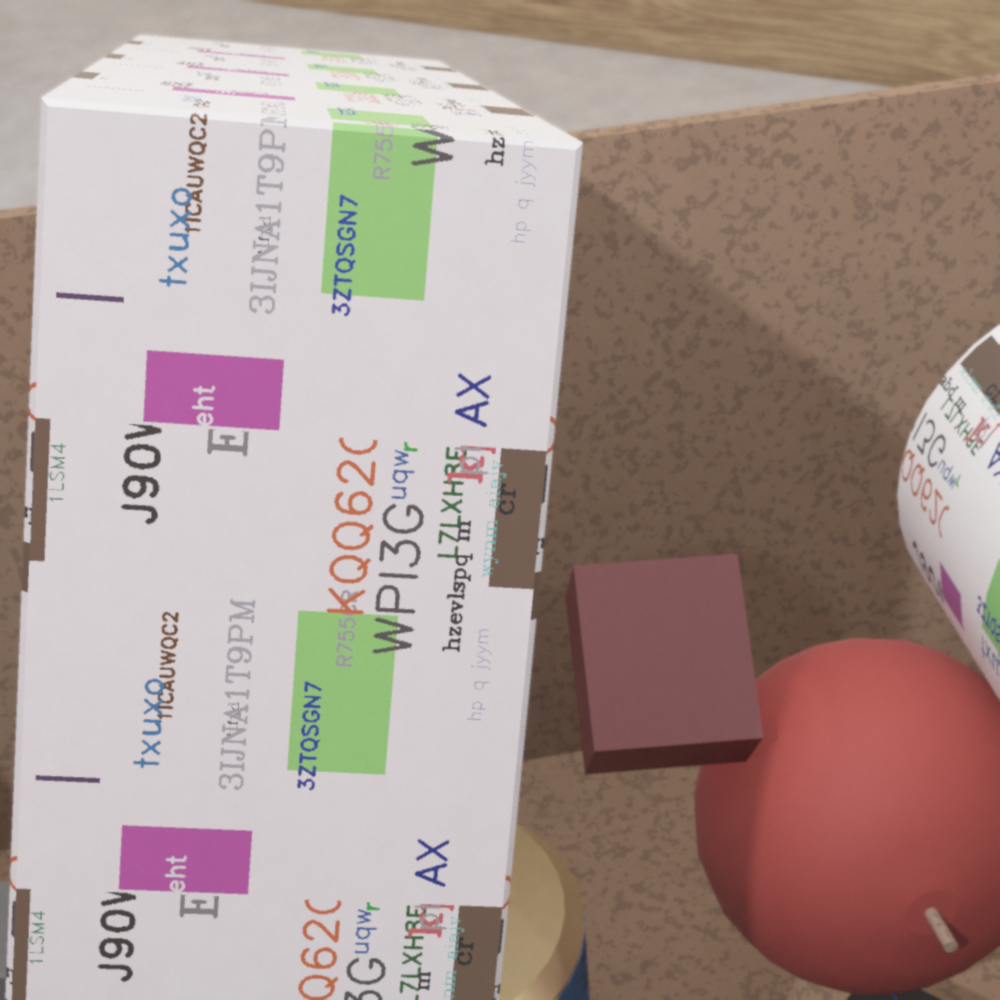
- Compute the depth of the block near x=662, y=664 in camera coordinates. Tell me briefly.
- Roughly 40.2 cm from the viewpoint.
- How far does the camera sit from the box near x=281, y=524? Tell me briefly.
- 25.2 cm or so.
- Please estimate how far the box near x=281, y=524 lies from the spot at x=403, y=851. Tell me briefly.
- Roughly 4.4 cm.
